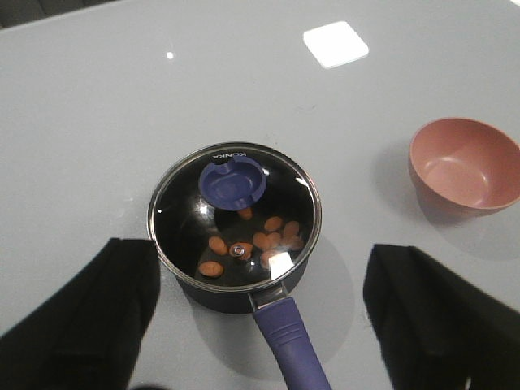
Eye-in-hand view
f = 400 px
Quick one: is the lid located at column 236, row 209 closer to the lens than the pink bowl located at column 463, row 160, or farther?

closer

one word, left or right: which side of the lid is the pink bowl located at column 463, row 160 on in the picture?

right

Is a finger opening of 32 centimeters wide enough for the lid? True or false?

true

